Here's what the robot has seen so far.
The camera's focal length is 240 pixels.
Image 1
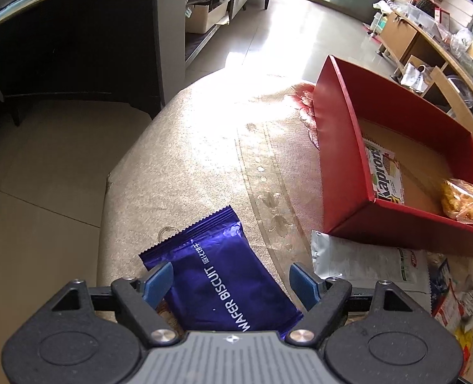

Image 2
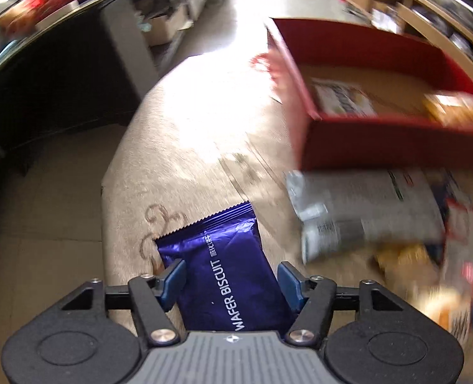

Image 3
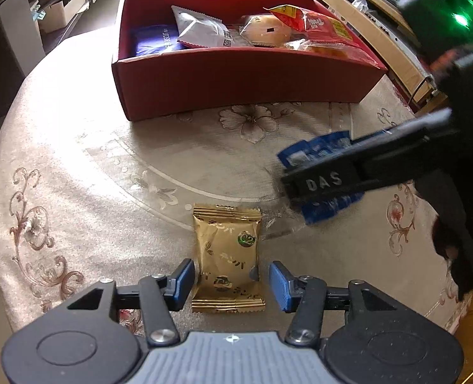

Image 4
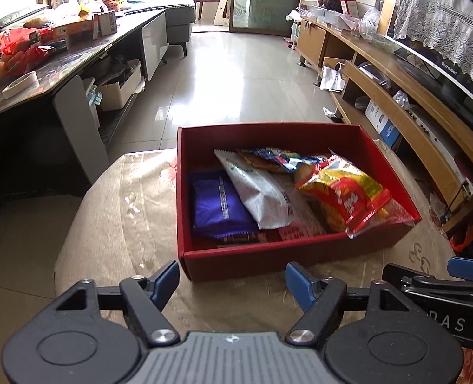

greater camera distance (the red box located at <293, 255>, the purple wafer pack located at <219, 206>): the purple wafer pack
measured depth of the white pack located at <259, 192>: 239 mm
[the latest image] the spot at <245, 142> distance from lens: 315 mm
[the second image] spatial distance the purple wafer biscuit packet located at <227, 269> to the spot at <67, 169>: 633 mm
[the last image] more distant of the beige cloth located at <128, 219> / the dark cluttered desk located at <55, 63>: the dark cluttered desk
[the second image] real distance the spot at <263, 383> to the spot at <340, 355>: 21 mm
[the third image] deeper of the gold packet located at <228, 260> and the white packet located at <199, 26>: the white packet
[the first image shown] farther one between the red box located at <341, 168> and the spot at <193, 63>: the spot at <193, 63>
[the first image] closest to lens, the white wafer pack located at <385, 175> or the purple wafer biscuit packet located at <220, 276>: the purple wafer biscuit packet
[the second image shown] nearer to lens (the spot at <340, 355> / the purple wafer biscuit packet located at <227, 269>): the spot at <340, 355>
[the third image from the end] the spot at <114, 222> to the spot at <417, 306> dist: 244 mm
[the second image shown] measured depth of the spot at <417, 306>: 113 mm
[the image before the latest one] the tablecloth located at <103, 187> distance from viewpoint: 161 mm
